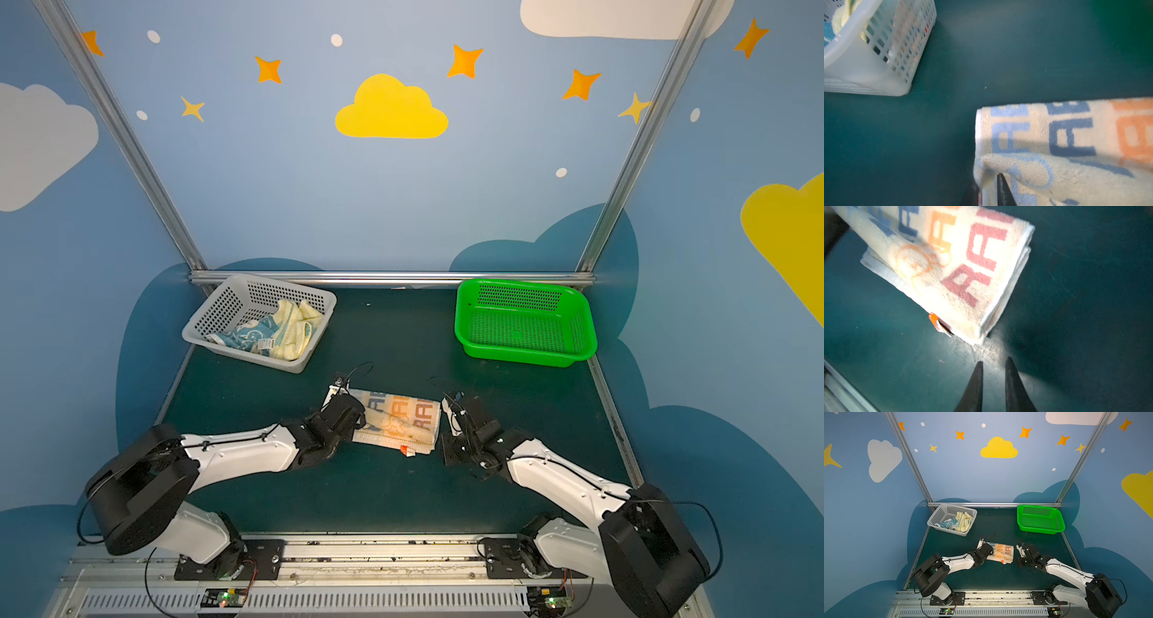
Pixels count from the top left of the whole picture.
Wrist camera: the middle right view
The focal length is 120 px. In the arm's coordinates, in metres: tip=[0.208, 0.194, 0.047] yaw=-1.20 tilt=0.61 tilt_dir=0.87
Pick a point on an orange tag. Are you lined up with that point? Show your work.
Orange tag: pixel (933, 317)
Going straight down, the gripper lands at: (998, 351)
Error right in the picture ≈ -0.068 m
Error up in the picture ≈ 0.035 m
Picture right, in the arm's axes = (cos(yaw), sin(yaw)) = (cos(-1.20), sin(-1.20)) = (0.362, -0.932)
Picture up, in the arm's axes = (-sin(yaw), cos(yaw)) = (0.932, 0.362)
Move = error right × picture right + error up × picture up = -0.068 × (0.362, -0.932) + 0.035 × (0.932, 0.362) = (0.008, 0.076) m
Goal = tip + move = (0.208, 0.194) + (0.008, 0.076) = (0.216, 0.270) m
Distance to move = √(0.008² + 0.076²) = 0.076 m
Lined up (within 0.02 m)? 0.076 ≥ 0.02, so no
